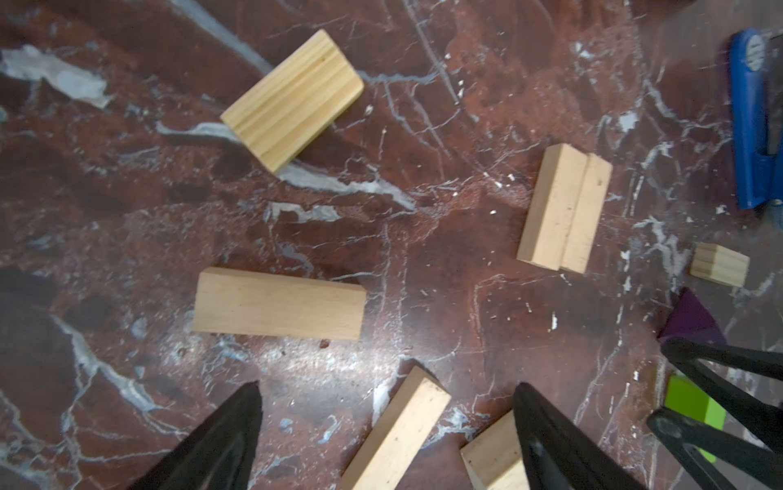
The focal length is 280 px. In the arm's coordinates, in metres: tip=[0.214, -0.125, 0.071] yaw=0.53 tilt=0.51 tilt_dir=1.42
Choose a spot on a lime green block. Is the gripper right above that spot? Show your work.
Lime green block: at (689, 400)
Spot straight below the gripper: (353, 341)
Gap right in the picture: about 0.306 m
Gap up in the picture: about -0.095 m
Picture right, in the arm's axes = (cos(yaw), sin(yaw)) = (cos(0.53), sin(0.53)) = (0.863, 0.506)
Picture up, in the arm's axes = (-sin(yaw), cos(yaw)) = (-0.506, 0.863)
Move = gap right * picture right + gap up * picture up = 0.306 * (0.863, 0.506) + (-0.095) * (-0.506, 0.863) = (0.312, 0.073) m
Target = tip + move = (0.214, -0.125) + (0.312, 0.073) = (0.526, -0.052) m
Distance to move = sqrt(0.312^2 + 0.073^2) = 0.320 m
Lined up (within 0.02 m)? 0.320 >= 0.02, so no
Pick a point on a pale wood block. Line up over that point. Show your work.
Pale wood block: at (246, 303)
Spot straight below the gripper: (353, 341)
Gap right in the picture: about -0.049 m
Gap up in the picture: about 0.024 m
Picture right, in the arm's axes = (cos(yaw), sin(yaw)) = (cos(0.53), sin(0.53)) = (0.863, 0.506)
Picture up, in the arm's axes = (-sin(yaw), cos(yaw)) = (-0.506, 0.863)
Move = gap right * picture right + gap up * picture up = -0.049 * (0.863, 0.506) + 0.024 * (-0.506, 0.863) = (-0.054, -0.004) m
Target = tip + move = (0.214, -0.125) + (-0.054, -0.004) = (0.160, -0.129) m
Distance to move = sqrt((-0.054)^2 + (-0.004)^2) = 0.054 m
Lined up before moving (within 0.02 m)? 0.054 >= 0.02, so no
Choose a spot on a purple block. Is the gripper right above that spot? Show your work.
Purple block: at (691, 324)
Spot straight below the gripper: (353, 341)
Gap right in the picture: about 0.299 m
Gap up in the picture: about -0.027 m, ignoring height (the point only appears above the landing spot because of the viewpoint)
Picture right, in the arm's axes = (cos(yaw), sin(yaw)) = (cos(0.53), sin(0.53)) = (0.863, 0.506)
Picture up, in the arm's axes = (-sin(yaw), cos(yaw)) = (-0.506, 0.863)
Move = gap right * picture right + gap up * picture up = 0.299 * (0.863, 0.506) + (-0.027) * (-0.506, 0.863) = (0.272, 0.128) m
Target = tip + move = (0.214, -0.125) + (0.272, 0.128) = (0.486, 0.003) m
Distance to move = sqrt(0.272^2 + 0.128^2) = 0.301 m
Lined up (within 0.02 m)? 0.301 >= 0.02, so no
